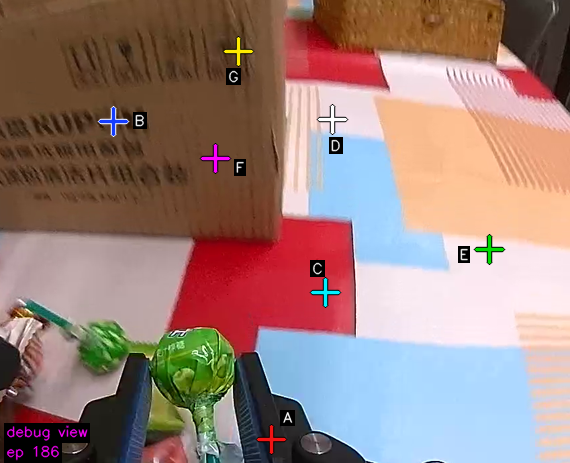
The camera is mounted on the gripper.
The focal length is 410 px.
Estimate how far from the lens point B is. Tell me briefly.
Measured from the camera, point B is 182 mm away.
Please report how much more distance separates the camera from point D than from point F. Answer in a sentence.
Along the optical axis, point D is offset behind point F by 159 mm.
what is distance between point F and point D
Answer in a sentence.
The segment joining point F and point D has a length of 187 mm.
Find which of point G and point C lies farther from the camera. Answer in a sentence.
Of point G and point C, the camera is farther from point C.
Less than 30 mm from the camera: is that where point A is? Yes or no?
No
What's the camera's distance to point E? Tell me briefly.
The scene depth at point E is 252 mm.
